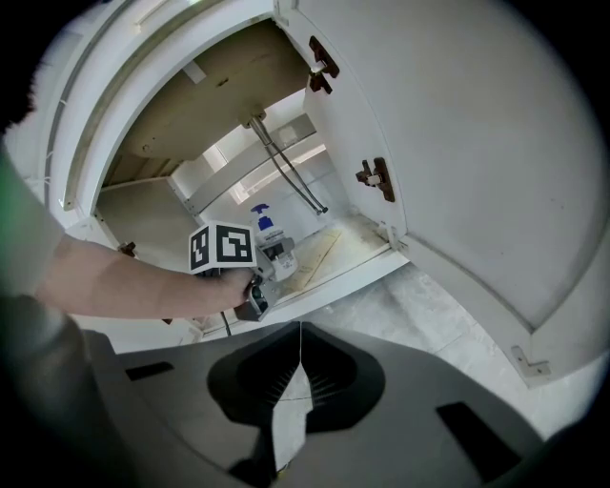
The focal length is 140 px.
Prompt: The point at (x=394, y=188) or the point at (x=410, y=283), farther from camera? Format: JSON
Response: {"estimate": "point at (x=410, y=283)"}

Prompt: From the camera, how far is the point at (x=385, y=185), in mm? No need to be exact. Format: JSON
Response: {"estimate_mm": 169}

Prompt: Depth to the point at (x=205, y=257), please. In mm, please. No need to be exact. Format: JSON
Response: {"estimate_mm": 159}

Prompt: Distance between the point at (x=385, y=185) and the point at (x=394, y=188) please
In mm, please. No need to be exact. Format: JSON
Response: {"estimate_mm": 14}

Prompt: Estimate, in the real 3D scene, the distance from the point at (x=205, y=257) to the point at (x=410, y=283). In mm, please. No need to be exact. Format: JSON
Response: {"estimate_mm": 498}

